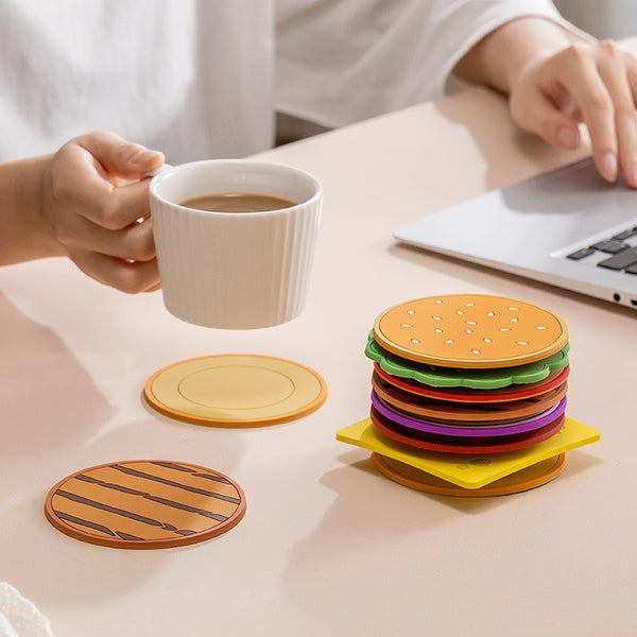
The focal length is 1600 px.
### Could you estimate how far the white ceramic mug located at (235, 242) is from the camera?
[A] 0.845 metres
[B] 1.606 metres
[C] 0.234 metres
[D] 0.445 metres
A

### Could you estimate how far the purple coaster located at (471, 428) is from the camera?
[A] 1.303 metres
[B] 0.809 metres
B

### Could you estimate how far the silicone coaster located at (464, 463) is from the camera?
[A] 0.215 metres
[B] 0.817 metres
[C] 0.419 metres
B

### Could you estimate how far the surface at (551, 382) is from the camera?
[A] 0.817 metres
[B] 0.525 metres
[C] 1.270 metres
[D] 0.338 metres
A

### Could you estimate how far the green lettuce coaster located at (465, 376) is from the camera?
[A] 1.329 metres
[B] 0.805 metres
B

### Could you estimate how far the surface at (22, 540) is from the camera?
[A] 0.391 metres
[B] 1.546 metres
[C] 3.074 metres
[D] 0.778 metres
D

